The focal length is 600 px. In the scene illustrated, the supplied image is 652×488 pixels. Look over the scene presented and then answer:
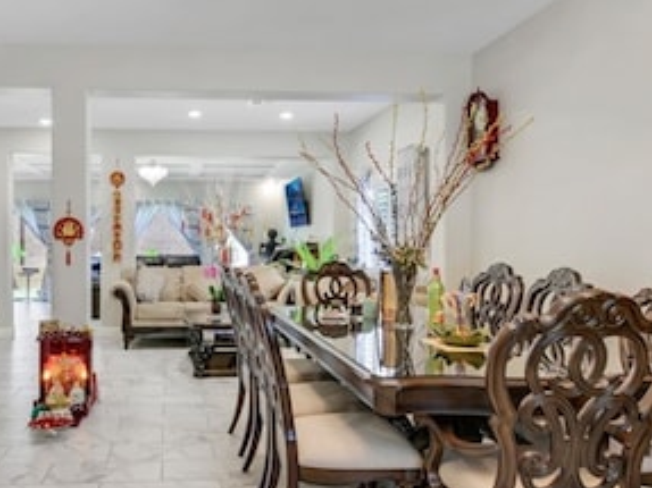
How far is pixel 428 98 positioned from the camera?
499cm

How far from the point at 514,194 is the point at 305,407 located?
261 cm

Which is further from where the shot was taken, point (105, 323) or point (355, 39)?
point (105, 323)

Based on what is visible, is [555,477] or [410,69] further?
[410,69]

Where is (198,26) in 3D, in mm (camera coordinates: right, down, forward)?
(-893, -1476, 4028)

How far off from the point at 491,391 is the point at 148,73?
11.9 feet

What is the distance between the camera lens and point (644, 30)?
3.42 metres

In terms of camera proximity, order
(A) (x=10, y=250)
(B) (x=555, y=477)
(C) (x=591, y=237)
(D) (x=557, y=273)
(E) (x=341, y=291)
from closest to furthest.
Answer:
1. (B) (x=555, y=477)
2. (D) (x=557, y=273)
3. (C) (x=591, y=237)
4. (E) (x=341, y=291)
5. (A) (x=10, y=250)

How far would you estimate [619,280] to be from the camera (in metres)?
3.56

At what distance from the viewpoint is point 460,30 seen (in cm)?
449

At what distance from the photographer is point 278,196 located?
11.2 m

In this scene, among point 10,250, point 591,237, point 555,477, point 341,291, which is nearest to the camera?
point 555,477

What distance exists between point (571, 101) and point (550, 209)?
25.9 inches

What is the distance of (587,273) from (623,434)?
216cm

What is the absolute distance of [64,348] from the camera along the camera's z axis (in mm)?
3671

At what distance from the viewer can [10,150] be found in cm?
710

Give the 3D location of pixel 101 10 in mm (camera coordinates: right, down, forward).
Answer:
(-1430, -1471, 3614)

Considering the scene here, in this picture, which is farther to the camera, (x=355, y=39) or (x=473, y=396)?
(x=355, y=39)

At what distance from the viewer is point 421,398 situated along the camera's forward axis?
75.0 inches

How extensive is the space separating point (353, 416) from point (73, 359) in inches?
85.7

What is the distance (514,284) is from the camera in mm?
3396

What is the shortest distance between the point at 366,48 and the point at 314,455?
347 cm

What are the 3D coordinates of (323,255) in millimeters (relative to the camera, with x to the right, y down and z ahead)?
(-75, 104, 5268)
